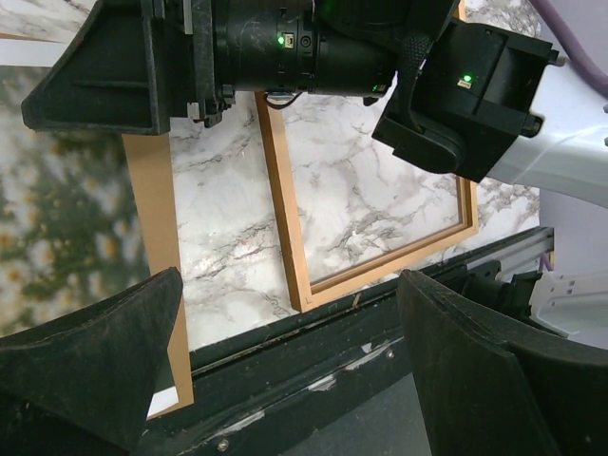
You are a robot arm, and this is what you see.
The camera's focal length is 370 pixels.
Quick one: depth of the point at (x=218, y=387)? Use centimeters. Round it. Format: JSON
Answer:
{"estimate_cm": 36}
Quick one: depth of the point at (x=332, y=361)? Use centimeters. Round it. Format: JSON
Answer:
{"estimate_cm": 44}
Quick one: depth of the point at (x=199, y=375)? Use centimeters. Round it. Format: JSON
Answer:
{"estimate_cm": 35}
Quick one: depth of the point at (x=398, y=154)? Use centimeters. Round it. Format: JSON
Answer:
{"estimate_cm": 23}
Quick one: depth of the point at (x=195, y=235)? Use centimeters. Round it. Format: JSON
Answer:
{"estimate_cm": 33}
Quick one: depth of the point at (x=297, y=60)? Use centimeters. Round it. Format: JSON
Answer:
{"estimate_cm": 21}
